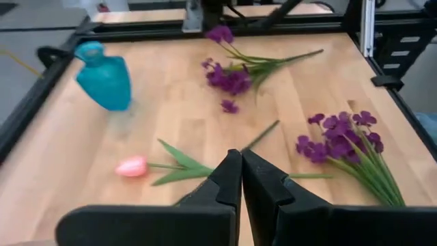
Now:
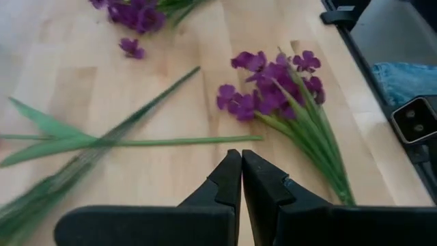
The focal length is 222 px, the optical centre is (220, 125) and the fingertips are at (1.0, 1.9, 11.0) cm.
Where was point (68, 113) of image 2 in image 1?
[189, 151]
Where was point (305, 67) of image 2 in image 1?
[363, 123]
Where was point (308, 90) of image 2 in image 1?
[369, 141]
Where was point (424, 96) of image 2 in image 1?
out of view
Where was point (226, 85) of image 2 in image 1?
[303, 136]
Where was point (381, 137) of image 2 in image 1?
[435, 181]
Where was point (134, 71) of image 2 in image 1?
[231, 123]
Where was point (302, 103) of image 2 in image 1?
[364, 151]
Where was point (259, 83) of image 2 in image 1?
[330, 135]
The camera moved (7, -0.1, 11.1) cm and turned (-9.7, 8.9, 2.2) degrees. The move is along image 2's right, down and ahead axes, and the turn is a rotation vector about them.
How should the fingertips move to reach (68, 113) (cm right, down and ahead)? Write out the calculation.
In image 1: (189, 151)
Lens distortion: small
With the camera's turn undone = (189, 151) rotated by (9.7, -8.9, -2.2) degrees = (153, 115)
Disparity in x = 153 - 68 = 85 px
Pixels from centre = 153 - 220 = -67 px
Depth = (focal length * move right - pixels from centre * move ahead) / disparity = (222 * 7 - (-67) * 11.1) / 85 = (1554 - (-743.7)) / 85 = 2297.7 / 85 = 27.0 cm
Right of the camera: about -18.7 cm
Down from the camera: about -1.5 cm
Offset = (right, down, depth) - fingertips = (-18.7, -1.5, 27.0) - (1.0, 1.9, 11.0) = (-19.7, -3.4, 16.0) cm
Would closing now pinch that exact spot? no
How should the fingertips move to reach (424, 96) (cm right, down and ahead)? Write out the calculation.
In image 1: out of view, so can't triangulate
Depth by eye: about 24.1 cm
Right of the camera: about 22.5 cm
Down from the camera: about -3.1 cm
Offset = (right, down, depth) - fingertips = (22.5, -3.1, 24.1) - (1.0, 1.9, 11.0) = (21.5, -5.0, 13.1) cm
Would closing now pinch that exact spot? no
